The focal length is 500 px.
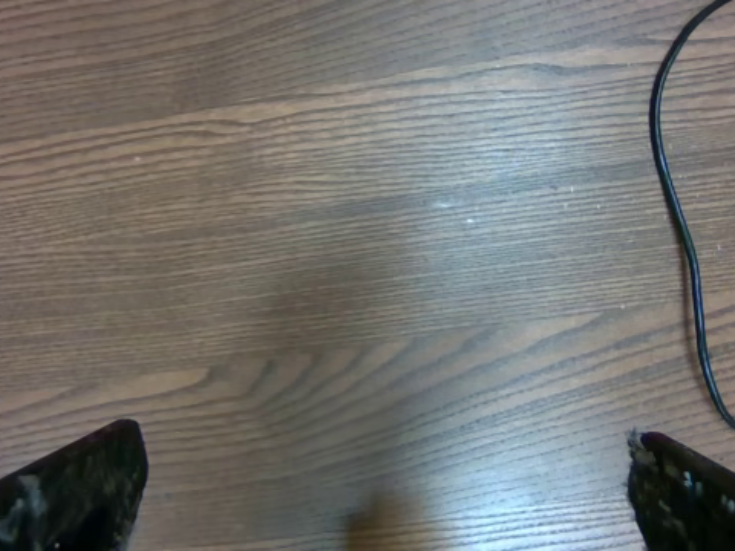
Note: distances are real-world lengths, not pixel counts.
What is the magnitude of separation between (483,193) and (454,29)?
101 millimetres

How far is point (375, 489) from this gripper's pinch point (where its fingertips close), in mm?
255

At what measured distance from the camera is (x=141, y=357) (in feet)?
1.096

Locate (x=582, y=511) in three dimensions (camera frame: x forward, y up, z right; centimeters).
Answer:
(31.6, -15.5, 14.1)

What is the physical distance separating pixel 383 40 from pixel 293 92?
0.210ft

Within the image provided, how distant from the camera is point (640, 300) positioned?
30.2 centimetres

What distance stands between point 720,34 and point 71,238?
1.394ft

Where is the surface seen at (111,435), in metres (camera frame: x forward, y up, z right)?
(0.087, -0.027, -0.043)

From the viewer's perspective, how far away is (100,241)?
0.330 metres

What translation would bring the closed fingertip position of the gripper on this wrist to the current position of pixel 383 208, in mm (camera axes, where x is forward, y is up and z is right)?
(217, 75, 6)

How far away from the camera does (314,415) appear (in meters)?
0.327

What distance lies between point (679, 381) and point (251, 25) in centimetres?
35.0

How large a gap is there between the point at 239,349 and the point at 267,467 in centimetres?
8.1

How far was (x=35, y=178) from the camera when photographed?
0.331 m

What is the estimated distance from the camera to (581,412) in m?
0.311

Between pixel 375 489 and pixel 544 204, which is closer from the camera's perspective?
pixel 544 204

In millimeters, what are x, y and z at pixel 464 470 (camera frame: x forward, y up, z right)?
(321, -127, 64)

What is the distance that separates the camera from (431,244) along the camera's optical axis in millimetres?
311

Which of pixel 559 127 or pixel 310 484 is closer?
pixel 559 127

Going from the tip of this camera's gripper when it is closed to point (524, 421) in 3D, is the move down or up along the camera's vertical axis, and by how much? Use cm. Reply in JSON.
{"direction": "down", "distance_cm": 6.0}

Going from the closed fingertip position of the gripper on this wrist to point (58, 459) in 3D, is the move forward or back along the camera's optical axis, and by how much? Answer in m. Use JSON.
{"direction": "back", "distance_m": 0.019}

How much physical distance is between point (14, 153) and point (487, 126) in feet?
0.993

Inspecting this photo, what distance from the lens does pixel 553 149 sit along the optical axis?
300 millimetres

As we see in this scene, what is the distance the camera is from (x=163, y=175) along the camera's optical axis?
32.3cm
